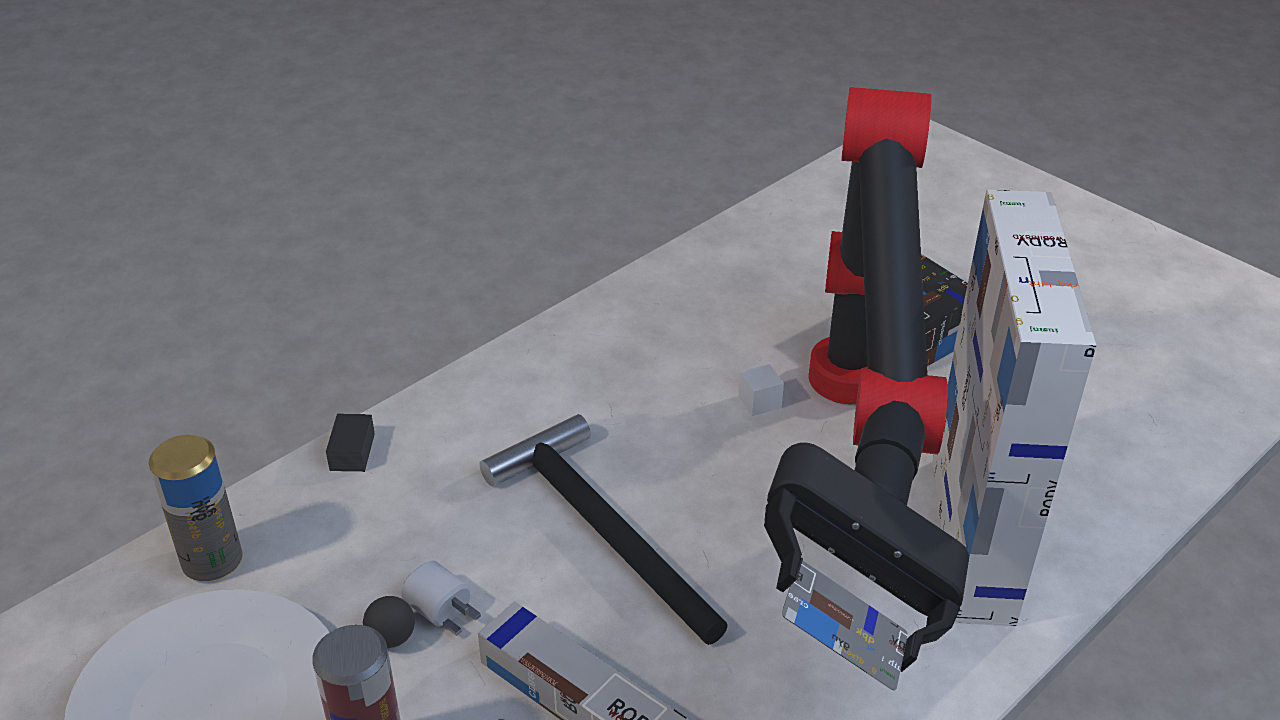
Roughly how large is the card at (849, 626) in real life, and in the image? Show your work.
Actual span ≈ 8.5 cm
Edges: (790, 587), (901, 661)
Apparent span = sqrt((901 - 790)^2 + (661 - 587)^2) = 133 px
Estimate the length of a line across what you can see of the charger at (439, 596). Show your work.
Actual span ≈ 5.9 cm
Edges: (410, 574), (465, 615)
Apparent span = sqrt((465 - 410)^2 + (615 - 574)^2) = 69 px
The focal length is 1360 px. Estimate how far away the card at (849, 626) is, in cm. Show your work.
Distance from the camera = focal length * actual span / apparent span = 1360 * 8.5 / 133 = 86.9 cm
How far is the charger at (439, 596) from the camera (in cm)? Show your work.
Distance from the camera = focal length * actual span / apparent span = 1360 * 5.9 / 69 = 116.3 cm
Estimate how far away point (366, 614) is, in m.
1.119
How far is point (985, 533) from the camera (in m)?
1.086
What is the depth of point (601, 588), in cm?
118.6
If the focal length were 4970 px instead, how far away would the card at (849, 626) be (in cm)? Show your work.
Distance from the camera = focal length * actual span / apparent span = 4970 * 8.5 / 133 = 317.6 cm
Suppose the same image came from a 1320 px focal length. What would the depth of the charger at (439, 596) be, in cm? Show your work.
Distance from the camera = focal length * actual span / apparent span = 1320 * 5.9 / 69 = 112.9 cm
